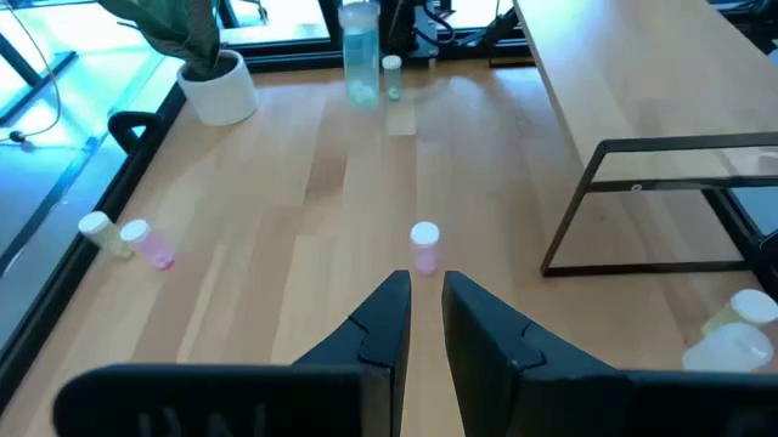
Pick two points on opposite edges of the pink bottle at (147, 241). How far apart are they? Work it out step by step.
Physical size ≈ 6.6 cm
Opposite edges: (127, 224), (173, 264)
Apparent size = √((173 - 127)² + (264 - 224)²) = 61 px
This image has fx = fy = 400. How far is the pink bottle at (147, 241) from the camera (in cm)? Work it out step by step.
Distance from the camera = focal length × physical size / apparent size = 400 × 6.6 / 61 = 43.3 cm
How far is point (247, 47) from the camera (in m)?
0.722
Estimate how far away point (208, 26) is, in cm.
50.9
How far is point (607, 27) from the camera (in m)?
0.414
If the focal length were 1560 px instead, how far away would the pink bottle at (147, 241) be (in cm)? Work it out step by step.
Distance from the camera = focal length × physical size / apparent size = 1560 × 6.6 / 61 = 168.8 cm
